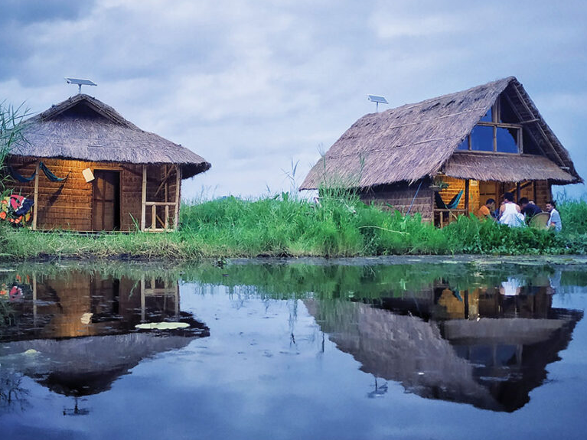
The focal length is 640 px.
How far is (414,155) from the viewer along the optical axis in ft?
62.6

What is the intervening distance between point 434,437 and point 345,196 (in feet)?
37.4

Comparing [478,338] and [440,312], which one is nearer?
[478,338]

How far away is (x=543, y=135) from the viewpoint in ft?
66.5

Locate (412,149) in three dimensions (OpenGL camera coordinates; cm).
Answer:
(356, 212, -1962)

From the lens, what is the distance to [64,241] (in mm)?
10860

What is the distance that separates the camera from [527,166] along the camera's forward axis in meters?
20.0

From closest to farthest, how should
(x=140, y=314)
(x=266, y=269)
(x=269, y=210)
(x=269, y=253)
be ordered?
(x=140, y=314) < (x=266, y=269) < (x=269, y=253) < (x=269, y=210)

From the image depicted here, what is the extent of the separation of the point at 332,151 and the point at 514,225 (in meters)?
11.2

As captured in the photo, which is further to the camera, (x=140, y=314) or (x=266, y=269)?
(x=266, y=269)

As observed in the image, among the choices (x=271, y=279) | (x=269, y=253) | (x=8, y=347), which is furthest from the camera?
(x=269, y=253)

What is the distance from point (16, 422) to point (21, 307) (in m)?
2.86

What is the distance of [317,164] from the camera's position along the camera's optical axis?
25.1 metres

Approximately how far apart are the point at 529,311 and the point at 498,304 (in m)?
0.42

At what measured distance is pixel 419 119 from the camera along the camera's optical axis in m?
21.4

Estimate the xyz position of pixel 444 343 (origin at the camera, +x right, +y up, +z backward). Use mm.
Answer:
(877, -719, -3805)

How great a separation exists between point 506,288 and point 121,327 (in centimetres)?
433

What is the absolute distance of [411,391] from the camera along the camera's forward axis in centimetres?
274

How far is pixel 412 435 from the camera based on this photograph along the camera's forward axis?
2.21 m

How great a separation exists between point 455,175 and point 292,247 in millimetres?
8046

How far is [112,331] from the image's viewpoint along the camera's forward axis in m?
3.95

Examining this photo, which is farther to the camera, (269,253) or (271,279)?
(269,253)

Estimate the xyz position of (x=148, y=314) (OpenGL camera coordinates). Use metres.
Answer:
(-1.07, -0.70, -4.72)
